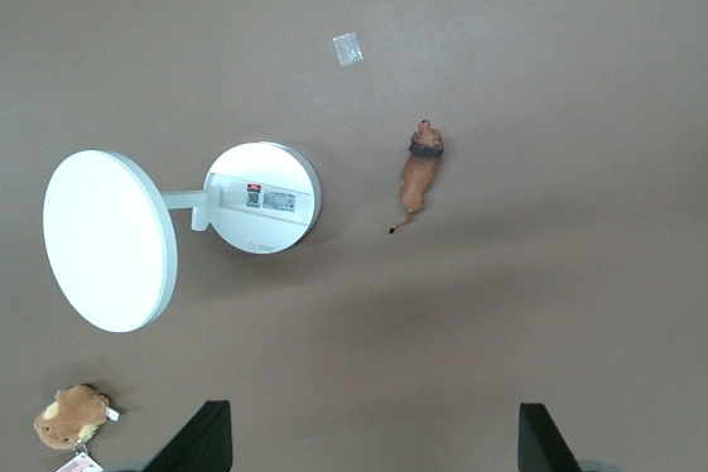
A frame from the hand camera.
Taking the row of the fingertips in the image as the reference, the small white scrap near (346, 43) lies above it.
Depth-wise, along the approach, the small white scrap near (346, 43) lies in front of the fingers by 36.1 cm.
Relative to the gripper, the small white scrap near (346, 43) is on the left.
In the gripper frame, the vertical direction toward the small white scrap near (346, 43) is up.
